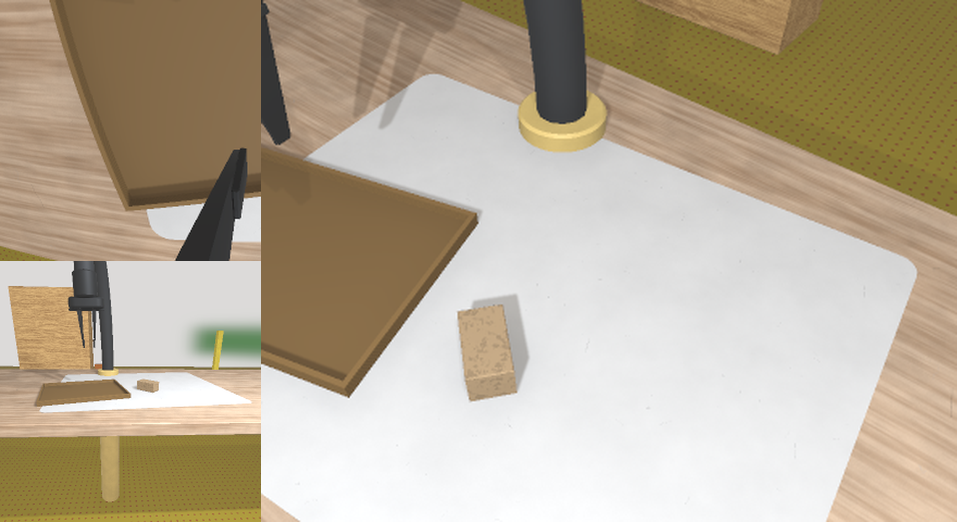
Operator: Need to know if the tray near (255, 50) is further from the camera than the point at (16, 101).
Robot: nope
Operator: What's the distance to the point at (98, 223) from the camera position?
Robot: 35.9 cm.
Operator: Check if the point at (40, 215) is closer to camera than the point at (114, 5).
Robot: nope
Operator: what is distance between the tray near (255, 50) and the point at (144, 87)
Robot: Roughly 8.2 cm.
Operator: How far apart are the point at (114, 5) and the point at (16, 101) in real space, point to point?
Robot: Around 12.4 cm.
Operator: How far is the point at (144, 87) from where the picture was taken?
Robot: I'd estimate 27.5 cm.
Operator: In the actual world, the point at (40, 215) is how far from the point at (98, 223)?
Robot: About 6.5 cm.
